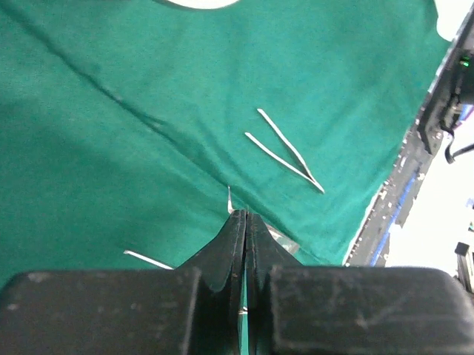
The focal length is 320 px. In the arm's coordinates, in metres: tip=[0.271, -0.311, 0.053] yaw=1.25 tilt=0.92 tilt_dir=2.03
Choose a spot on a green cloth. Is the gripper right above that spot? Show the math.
Green cloth: at (102, 92)
Where the gripper would land: (202, 200)
Offset right in the image: about -0.047 m
Offset up in the image: about 0.057 m
Image right, in the arm's axes = (cos(yaw), sin(yaw)) = (cos(1.25), sin(1.25)) = (0.315, 0.949)
Image up, in the arm's axes = (-sin(yaw), cos(yaw)) = (-0.949, 0.315)
Move = offset right * image right + offset up * image up = -0.047 * (0.315, 0.949) + 0.057 * (-0.949, 0.315) = (-0.069, -0.027) m
New position = tip + move = (0.271, -0.311) + (-0.069, -0.027) = (0.202, -0.338) m
Distance to move = sqrt((-0.069)^2 + (-0.027)^2) = 0.074 m
Lined up (within 0.02 m)? 0.074 >= 0.02, so no
